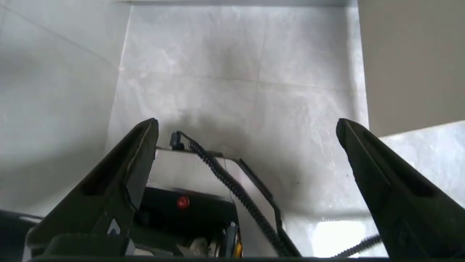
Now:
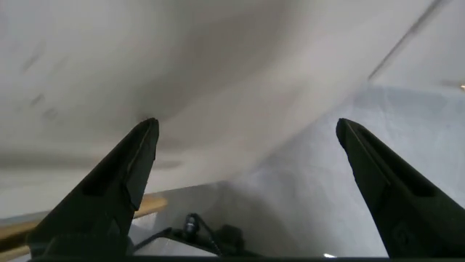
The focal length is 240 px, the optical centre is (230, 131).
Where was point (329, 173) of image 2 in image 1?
[334, 91]
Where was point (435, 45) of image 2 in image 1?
out of view
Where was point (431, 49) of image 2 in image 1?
out of view
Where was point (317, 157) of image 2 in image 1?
[322, 79]
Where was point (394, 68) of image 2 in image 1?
out of view
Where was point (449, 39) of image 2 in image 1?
out of view
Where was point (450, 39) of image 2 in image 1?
out of view
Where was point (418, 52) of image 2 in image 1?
out of view
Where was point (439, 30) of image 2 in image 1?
out of view
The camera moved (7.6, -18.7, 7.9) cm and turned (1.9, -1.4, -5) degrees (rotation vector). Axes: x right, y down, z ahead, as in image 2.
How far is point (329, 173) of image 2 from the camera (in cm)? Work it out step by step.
Same point in image 1: (334, 91)
Lens distortion: small
Corrected for the turn = (334, 91) rotated by (-1.9, 1.4, 5) degrees = (343, 108)
Parallax in y = 108 − 173 = -65 px
Pixels from centre = 108 − 131 = -23 px
Depth = (focal length × move down − pixels from centre × move ahead) / parallax = (240 × (-18.7) − (-23) × 7.9) / (-65) = (-4488 − (-181.7)) / (-65) = -4306.3 / (-65) = 66.3 cm
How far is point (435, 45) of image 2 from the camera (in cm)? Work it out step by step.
Same point in image 1: out of view, so can't triangulate
Estimated depth ≈ 37.5 cm
